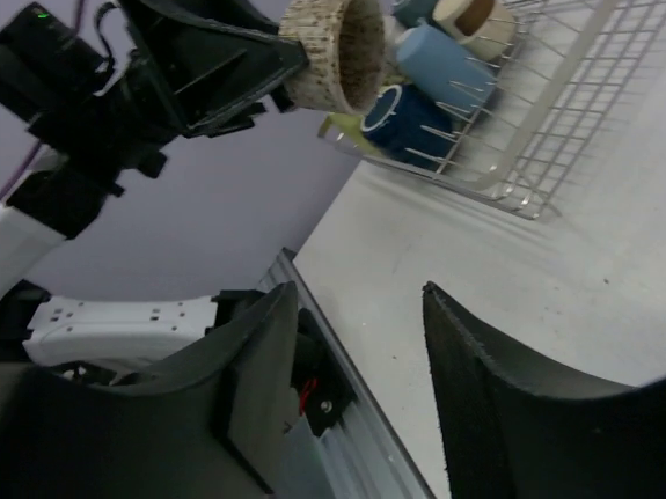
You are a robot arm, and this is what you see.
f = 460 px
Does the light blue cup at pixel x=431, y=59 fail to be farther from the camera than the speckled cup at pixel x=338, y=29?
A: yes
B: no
B
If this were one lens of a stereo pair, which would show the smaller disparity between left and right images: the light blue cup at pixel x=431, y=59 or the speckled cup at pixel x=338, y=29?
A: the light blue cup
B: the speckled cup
A
